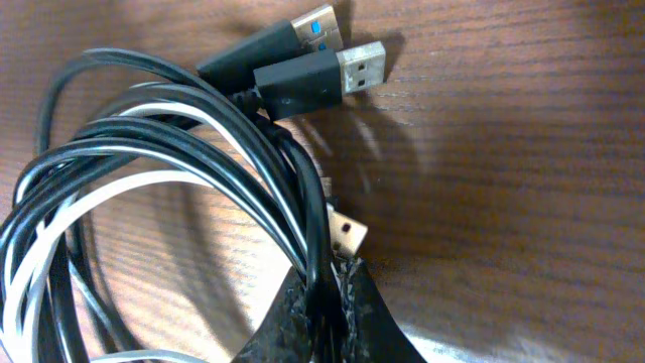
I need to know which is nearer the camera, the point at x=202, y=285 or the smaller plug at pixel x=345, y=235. The smaller plug at pixel x=345, y=235.
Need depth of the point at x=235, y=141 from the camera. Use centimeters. 8.3 cm.
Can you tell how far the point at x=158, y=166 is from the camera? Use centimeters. 12.7 cm.
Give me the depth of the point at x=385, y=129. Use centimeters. 9.3 cm.
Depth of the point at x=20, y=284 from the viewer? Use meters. 0.116 m.
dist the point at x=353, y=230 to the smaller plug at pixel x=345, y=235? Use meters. 0.003 m.
